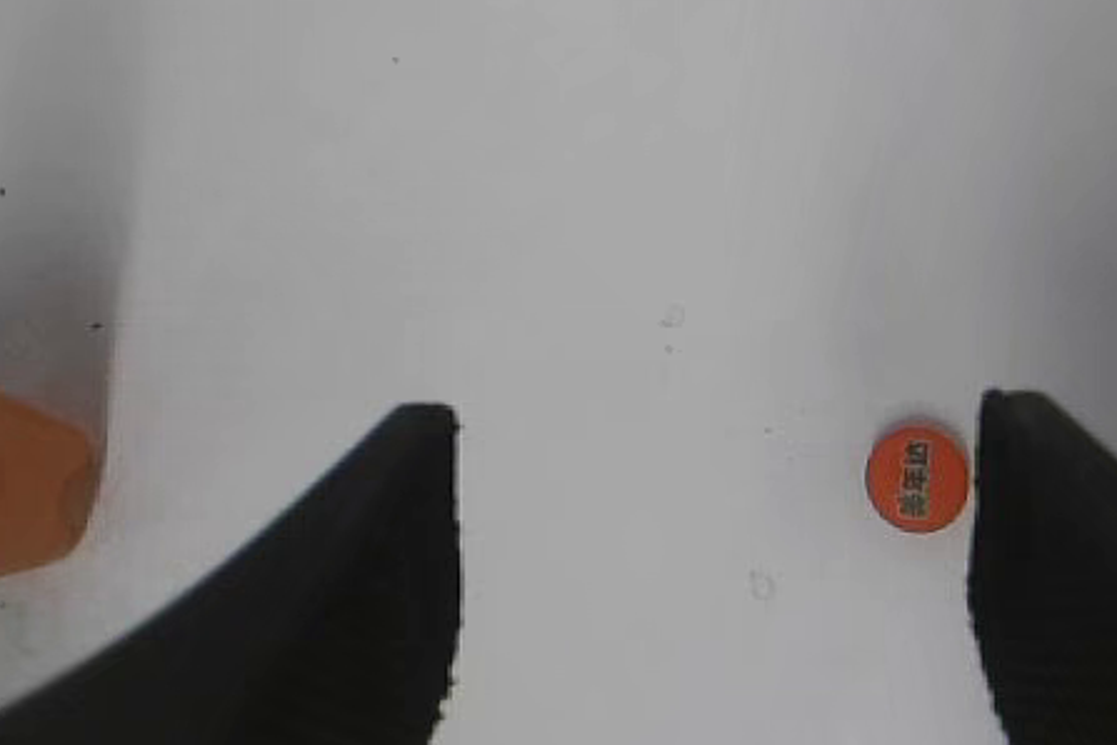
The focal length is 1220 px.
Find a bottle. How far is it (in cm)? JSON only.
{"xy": [11, 473], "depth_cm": 37.0}
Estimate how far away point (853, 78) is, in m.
0.383
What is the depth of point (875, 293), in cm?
36.7
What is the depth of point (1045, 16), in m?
0.375
